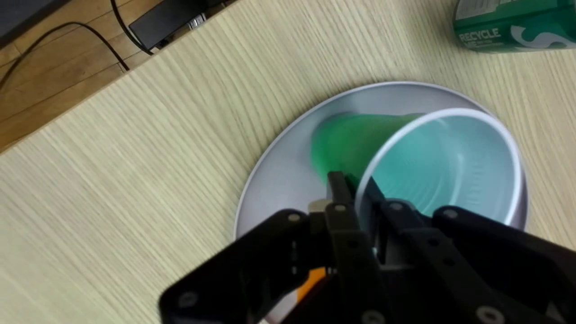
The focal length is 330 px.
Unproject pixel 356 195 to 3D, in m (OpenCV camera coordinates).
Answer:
(0.030, 0.015, 0.148)

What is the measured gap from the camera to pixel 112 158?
9.94 inches

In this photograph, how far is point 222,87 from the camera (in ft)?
0.816

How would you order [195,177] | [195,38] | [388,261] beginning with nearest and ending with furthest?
[388,261], [195,38], [195,177]

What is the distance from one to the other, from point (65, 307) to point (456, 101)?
37.6 centimetres

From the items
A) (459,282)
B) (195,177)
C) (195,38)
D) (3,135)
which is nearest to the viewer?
(459,282)

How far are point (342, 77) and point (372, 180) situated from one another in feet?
0.425

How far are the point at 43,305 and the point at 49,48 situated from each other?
3.169ft

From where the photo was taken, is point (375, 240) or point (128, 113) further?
point (128, 113)

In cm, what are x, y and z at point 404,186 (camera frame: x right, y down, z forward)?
(7.5, 1.6, 21.7)

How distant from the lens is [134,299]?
0.292m

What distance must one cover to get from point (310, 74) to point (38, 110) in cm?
109.8

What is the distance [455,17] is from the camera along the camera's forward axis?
25.2 centimetres

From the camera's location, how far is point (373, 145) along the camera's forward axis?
0.500 feet

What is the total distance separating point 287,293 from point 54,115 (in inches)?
46.35

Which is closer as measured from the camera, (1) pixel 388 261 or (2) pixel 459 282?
(2) pixel 459 282

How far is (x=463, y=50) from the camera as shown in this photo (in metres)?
0.264

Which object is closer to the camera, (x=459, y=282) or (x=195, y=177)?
(x=459, y=282)

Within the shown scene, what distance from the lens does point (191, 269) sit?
0.948ft

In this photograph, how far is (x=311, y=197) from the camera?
0.911ft

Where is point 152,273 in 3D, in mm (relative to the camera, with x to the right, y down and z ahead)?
(-119, 96, 286)

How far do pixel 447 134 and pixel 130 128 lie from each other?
0.712 feet

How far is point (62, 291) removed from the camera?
0.925 feet
